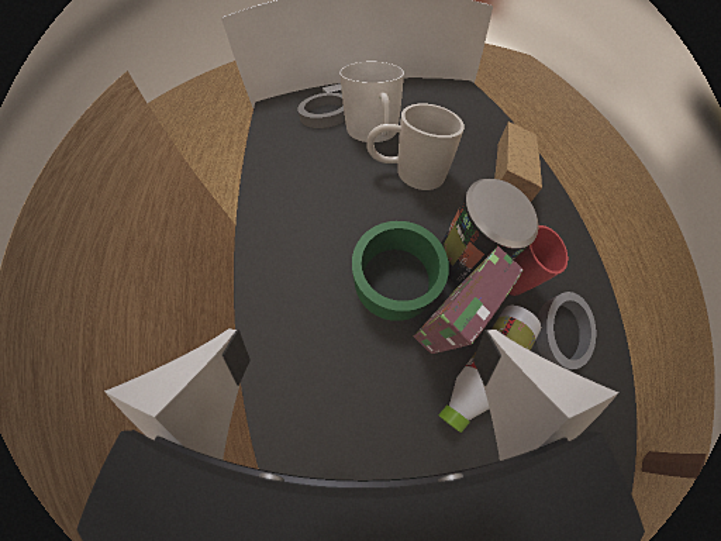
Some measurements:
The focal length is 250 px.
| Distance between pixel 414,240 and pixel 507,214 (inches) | 4.1 |
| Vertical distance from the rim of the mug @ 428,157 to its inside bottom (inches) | 3.5 |
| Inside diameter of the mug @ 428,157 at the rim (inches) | 2.7 |
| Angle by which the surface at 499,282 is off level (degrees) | 0 |
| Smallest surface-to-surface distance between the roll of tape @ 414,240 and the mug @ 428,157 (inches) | 3.5 |
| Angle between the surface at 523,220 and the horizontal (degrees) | 0 |
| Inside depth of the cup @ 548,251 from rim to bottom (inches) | 3.0 |
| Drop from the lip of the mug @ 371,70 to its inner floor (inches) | 4.2 |
